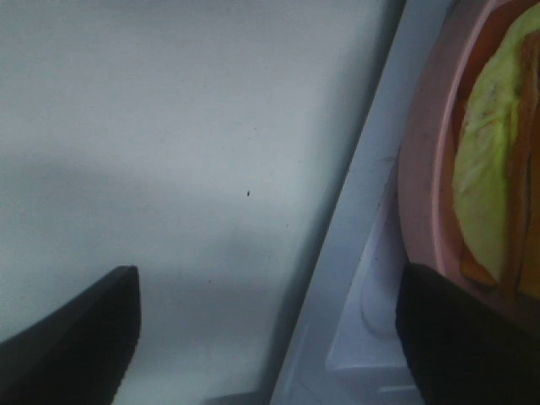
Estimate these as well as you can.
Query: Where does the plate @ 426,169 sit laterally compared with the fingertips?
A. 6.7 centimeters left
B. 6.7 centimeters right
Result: B.
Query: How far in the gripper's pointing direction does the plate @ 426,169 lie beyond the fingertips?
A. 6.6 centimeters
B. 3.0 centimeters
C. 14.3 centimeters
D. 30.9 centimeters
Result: A.
